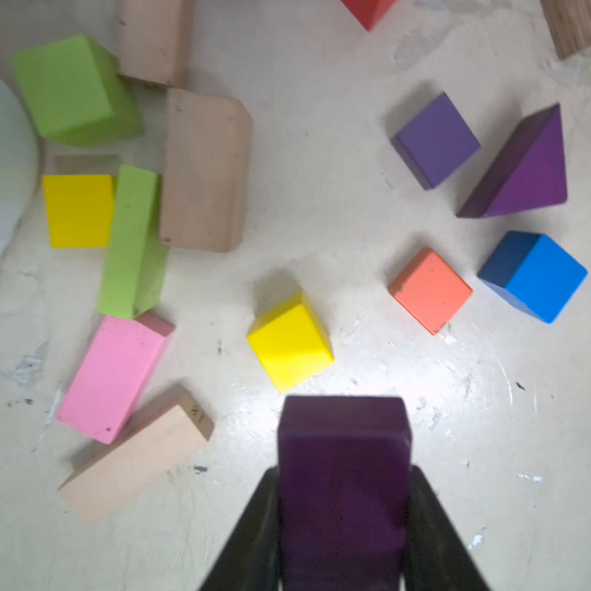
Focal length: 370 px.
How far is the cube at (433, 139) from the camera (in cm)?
16.6
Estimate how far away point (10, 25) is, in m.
0.160
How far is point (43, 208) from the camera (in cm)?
17.3
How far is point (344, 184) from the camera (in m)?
0.182
